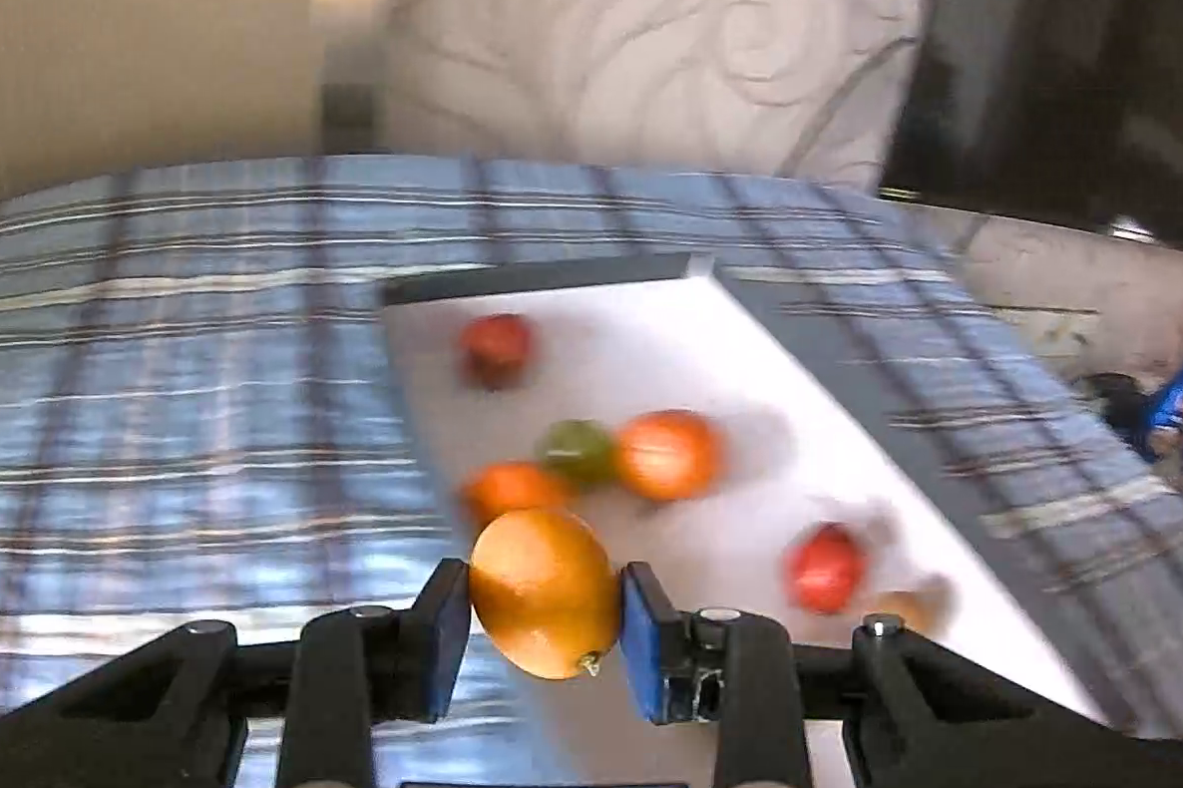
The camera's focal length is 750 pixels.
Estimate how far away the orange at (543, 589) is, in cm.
14.4
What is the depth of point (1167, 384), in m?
0.945
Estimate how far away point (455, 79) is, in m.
0.585
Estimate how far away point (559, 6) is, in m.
0.559
